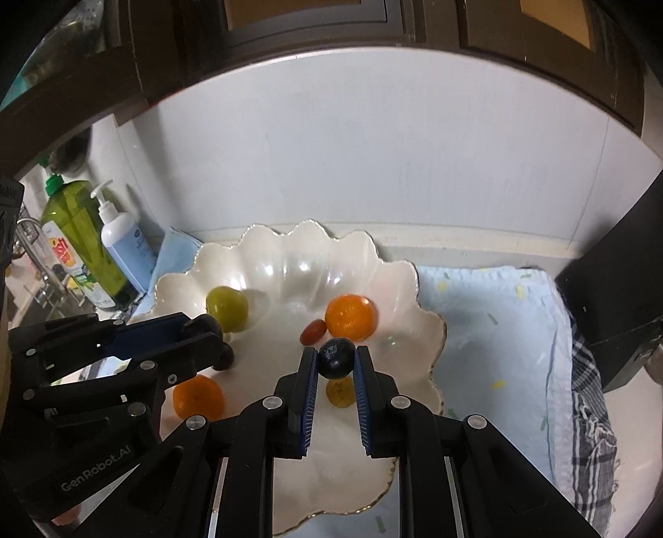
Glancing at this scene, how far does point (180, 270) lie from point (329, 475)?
0.32 meters

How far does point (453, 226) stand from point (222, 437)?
11.10 inches

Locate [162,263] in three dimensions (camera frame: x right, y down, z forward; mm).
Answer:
(-246, -29, 303)

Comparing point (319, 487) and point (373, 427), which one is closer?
point (373, 427)

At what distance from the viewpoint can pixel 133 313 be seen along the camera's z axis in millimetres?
284

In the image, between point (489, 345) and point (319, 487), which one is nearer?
point (319, 487)

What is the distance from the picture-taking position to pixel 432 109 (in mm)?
171

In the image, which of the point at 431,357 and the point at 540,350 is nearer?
the point at 431,357

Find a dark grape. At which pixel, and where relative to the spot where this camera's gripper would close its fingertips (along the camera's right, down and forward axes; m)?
(335, 358), offset (-0.001, -0.003, -0.017)

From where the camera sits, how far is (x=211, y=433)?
64 mm

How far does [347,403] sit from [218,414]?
0.352ft

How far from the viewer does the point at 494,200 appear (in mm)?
224

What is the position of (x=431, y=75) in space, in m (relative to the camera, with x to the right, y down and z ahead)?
(0.081, -0.174, 0.148)

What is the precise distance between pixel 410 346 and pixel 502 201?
0.619 feet

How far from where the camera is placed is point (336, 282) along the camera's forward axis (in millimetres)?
257

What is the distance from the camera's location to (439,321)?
0.17 m

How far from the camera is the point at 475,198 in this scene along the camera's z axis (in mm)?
228

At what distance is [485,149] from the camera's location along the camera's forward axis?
18.6 centimetres
